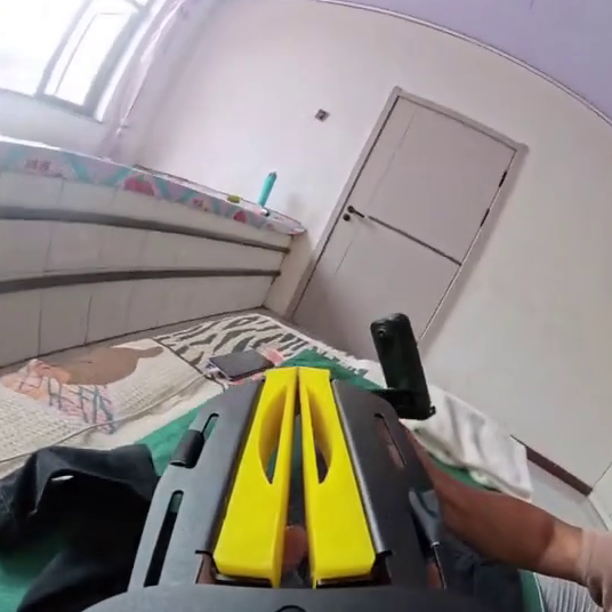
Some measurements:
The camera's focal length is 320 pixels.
The spot at (x=183, y=488) sits 0.07 m from the camera.
The depth of the spot at (x=397, y=95) is 2.26 m.
From the viewpoint of this photo, the spot at (x=353, y=170) is 2.44 m away.
Measured from the camera, the farther of the spot at (x=268, y=540) and the spot at (x=241, y=111) is the spot at (x=241, y=111).
